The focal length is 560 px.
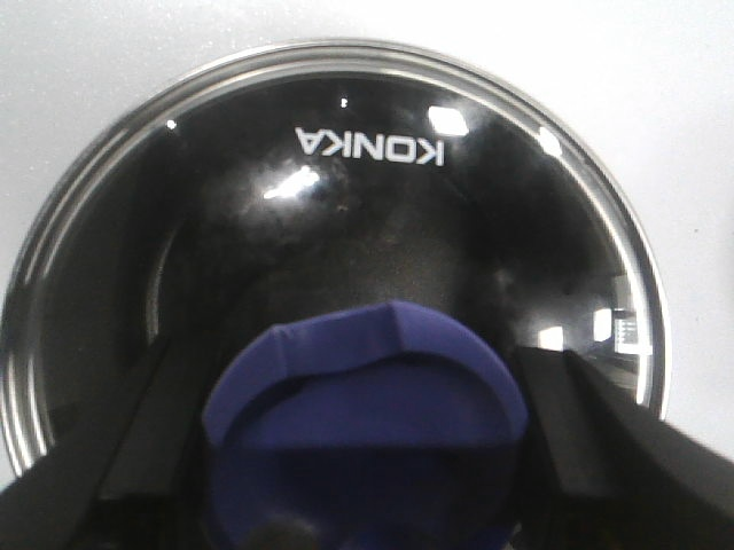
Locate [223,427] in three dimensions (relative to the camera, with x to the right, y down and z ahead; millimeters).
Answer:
(-22, 27, 87)

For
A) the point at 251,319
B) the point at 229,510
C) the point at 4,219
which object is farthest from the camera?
the point at 4,219

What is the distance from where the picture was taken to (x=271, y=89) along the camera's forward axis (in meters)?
0.144

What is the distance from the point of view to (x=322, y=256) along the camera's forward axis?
14.4 centimetres

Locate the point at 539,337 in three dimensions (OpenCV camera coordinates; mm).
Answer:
(45, 23, 148)

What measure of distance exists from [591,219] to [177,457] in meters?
0.116

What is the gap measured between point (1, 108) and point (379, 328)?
20.2cm

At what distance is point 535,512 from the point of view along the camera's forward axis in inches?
3.27

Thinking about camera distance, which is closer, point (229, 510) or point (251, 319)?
point (229, 510)

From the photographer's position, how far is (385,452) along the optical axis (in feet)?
0.287

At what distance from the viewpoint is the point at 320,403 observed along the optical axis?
3.46 inches

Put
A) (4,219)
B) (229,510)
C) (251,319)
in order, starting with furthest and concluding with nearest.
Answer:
(4,219) > (251,319) > (229,510)

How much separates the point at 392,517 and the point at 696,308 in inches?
8.58

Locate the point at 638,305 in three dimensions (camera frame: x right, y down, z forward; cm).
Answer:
(7.1, 1.5, 15.0)

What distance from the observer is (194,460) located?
0.084m

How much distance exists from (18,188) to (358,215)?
0.499ft

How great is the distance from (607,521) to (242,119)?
0.116 meters

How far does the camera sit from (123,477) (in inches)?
2.94

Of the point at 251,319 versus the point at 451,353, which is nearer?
the point at 451,353

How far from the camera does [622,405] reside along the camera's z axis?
0.283 feet

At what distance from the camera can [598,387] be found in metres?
0.091

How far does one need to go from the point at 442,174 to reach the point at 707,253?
0.165 metres

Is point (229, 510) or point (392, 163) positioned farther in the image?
point (392, 163)
